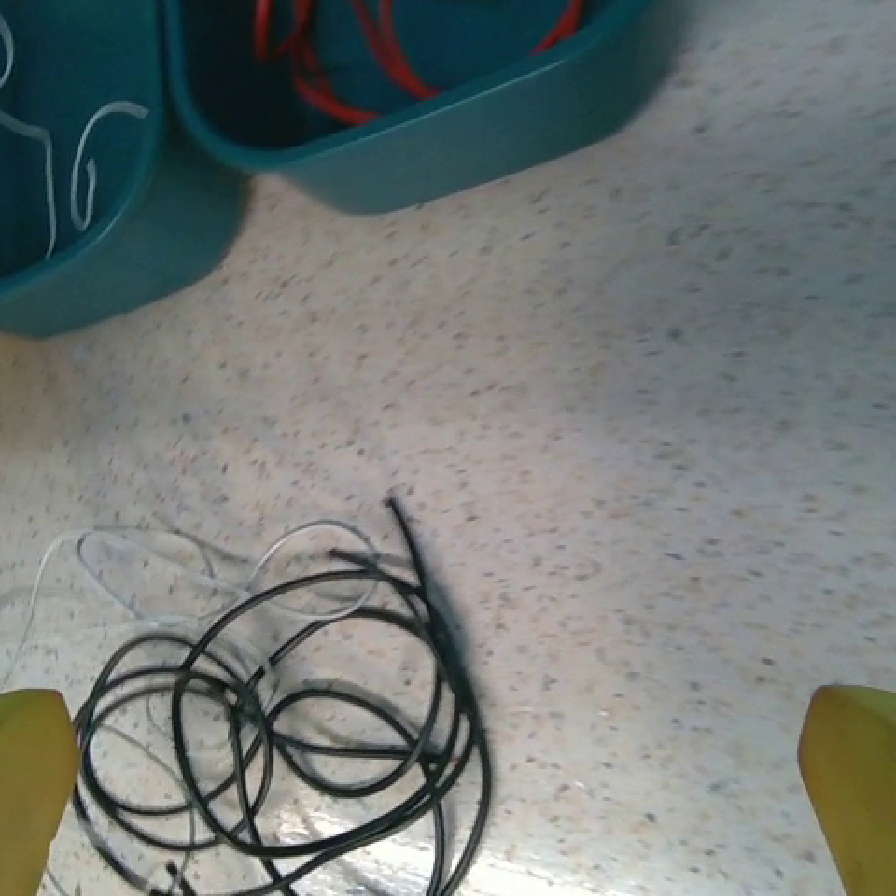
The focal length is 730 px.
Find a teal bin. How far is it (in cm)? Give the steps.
Pixel: (441, 140)
Edges: (178, 107), (639, 107)
Apparent size = 639 - 178 = 461 px
Actual size ~ 14.5 cm
Depth = focal length * actual size / apparent size = 730 * 14.5 / 461 = 23.0 cm
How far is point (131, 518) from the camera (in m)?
0.301
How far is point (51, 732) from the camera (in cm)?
8.9
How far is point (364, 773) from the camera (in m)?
0.246
